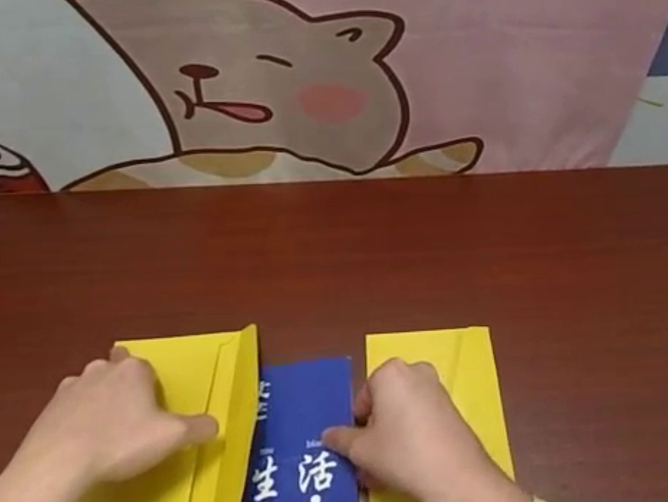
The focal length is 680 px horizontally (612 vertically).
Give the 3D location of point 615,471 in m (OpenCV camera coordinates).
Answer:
(0.214, 0.184, 0.522)

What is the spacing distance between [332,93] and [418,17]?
125 mm

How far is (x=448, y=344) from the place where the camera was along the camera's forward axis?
1.966ft

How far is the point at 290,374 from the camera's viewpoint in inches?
23.81

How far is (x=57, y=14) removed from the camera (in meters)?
0.590

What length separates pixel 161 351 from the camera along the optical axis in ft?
2.092

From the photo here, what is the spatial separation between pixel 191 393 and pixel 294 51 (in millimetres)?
339

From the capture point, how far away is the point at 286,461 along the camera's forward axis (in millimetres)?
557

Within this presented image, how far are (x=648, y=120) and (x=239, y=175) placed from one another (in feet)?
1.481

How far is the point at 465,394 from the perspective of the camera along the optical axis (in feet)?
1.870

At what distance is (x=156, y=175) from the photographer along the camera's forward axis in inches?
29.98

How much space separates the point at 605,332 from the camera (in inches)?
23.67

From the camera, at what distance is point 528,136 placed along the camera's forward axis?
0.706m

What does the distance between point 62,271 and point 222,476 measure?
302 mm

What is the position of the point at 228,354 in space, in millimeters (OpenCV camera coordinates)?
(-89, 96, 618)

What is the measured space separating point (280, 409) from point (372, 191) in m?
0.292

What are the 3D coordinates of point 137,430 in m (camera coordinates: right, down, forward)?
(-0.128, 0.129, 0.492)
